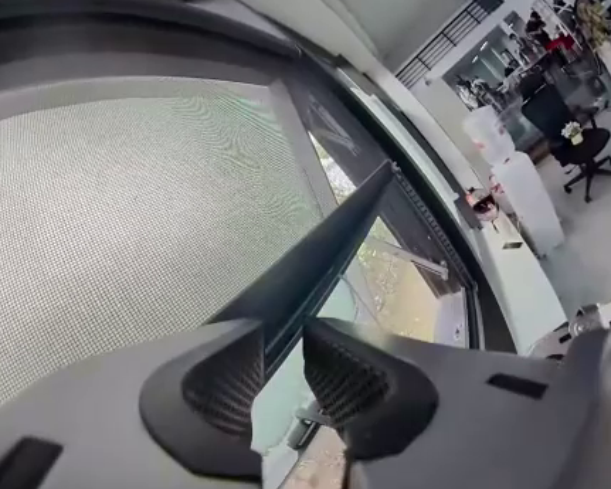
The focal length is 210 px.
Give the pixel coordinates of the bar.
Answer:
(328, 240)

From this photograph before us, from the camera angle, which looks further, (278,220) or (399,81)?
(399,81)

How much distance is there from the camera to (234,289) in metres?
0.34

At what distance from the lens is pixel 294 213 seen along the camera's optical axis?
501 mm

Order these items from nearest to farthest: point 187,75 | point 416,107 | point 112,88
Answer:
point 112,88, point 187,75, point 416,107

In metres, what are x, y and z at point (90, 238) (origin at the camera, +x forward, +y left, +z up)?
(0.183, 0.254, -0.002)

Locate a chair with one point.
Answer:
(583, 146)

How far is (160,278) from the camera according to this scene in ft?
0.83

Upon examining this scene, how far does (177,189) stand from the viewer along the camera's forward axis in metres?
0.28

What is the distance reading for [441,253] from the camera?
51.5 centimetres

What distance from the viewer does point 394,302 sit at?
2.194 feet

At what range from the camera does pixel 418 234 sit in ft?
1.74

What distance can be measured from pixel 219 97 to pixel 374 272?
625 mm

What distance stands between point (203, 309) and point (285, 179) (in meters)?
0.34

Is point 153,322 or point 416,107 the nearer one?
point 153,322

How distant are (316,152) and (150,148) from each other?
0.41 metres

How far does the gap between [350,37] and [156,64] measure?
7.437ft

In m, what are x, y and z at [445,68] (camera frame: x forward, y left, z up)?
(3.155, -3.024, 3.469)

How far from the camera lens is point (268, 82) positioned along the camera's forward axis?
46.8 cm
